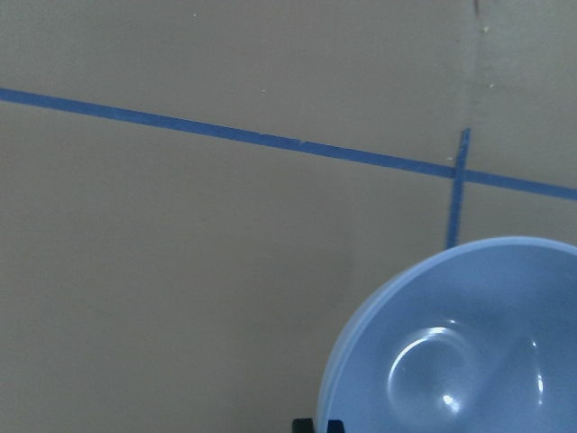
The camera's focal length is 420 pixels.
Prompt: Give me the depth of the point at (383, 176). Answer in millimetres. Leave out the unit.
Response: 334

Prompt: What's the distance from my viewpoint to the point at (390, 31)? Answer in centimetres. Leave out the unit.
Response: 34.8

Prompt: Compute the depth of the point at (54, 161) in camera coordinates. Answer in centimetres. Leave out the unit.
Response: 31.7

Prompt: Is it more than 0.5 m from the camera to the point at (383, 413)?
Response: No

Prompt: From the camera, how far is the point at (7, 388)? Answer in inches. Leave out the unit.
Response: 11.8

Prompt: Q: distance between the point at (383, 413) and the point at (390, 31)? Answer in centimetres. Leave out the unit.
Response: 29.2

